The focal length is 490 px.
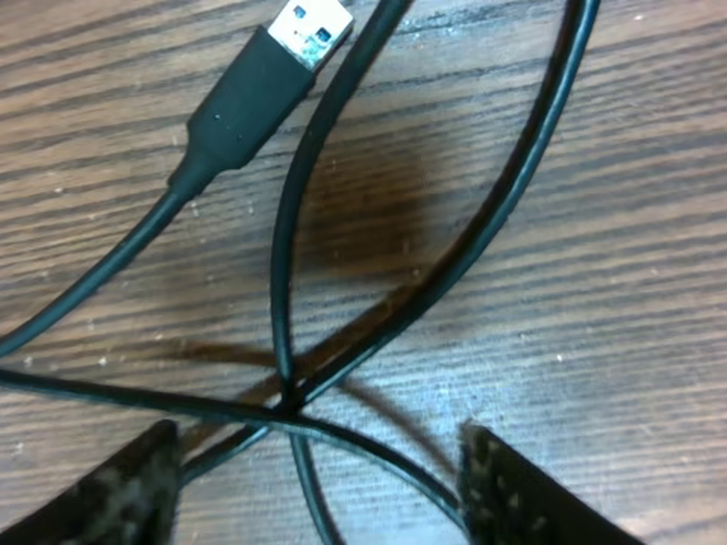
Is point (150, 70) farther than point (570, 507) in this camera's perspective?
Yes

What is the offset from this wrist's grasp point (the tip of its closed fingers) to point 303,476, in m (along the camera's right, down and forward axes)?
(-0.007, 0.019, 0.032)

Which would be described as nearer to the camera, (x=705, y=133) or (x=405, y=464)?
(x=705, y=133)

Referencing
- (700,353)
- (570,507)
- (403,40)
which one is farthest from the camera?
(700,353)

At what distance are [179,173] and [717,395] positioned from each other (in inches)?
5.30

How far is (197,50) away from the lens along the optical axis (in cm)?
9.9

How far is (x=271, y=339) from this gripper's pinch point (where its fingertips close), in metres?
0.032

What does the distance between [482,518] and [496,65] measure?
8.4 cm

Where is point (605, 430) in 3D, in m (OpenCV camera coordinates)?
(0.059, 0.039, 0.125)

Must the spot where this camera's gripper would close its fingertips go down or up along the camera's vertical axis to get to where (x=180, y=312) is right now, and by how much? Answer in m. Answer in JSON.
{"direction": "up", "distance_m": 0.024}

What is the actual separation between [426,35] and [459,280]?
0.170ft

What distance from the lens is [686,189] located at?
107 millimetres

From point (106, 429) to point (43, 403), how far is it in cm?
1.8

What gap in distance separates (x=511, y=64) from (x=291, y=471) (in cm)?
11.0

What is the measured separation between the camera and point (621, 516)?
0.434 feet

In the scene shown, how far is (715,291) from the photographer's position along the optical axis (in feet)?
0.374

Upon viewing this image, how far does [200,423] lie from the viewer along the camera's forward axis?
125 mm

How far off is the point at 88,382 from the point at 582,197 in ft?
0.414

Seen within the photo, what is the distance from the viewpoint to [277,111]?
9.8 cm

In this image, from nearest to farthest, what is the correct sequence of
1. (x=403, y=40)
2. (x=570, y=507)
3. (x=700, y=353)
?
(x=570, y=507) → (x=403, y=40) → (x=700, y=353)

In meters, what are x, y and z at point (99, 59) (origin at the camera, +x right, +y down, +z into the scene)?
(-0.056, -0.045, 0.099)

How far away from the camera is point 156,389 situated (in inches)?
4.81

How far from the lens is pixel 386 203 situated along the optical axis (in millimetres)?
108

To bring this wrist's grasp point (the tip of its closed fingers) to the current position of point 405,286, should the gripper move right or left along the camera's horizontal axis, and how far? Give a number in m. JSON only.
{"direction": "right", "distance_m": 0.018}

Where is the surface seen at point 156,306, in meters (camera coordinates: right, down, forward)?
(-0.050, 0.008, 0.115)

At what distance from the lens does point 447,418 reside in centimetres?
12.4
